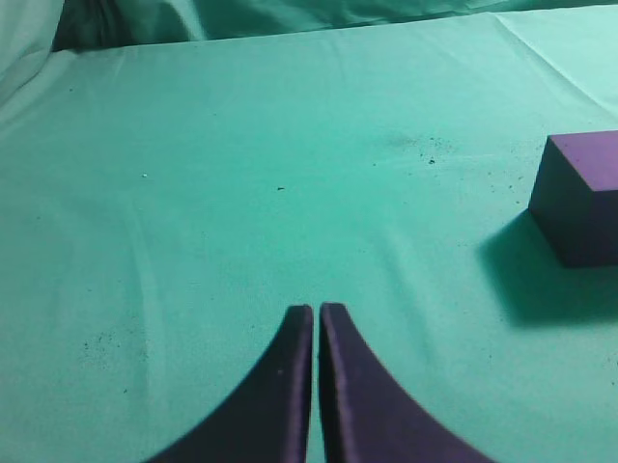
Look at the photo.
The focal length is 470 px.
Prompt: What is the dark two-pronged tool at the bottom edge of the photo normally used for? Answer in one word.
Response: Gripping

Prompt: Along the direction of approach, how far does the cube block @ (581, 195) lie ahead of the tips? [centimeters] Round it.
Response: 16 cm

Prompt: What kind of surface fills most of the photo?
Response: It is a flat, smooth, green surface.

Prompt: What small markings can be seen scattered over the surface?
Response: There are small dark specks scattered over it.

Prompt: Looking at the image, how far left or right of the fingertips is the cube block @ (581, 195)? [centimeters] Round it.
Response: Right by 15 cm

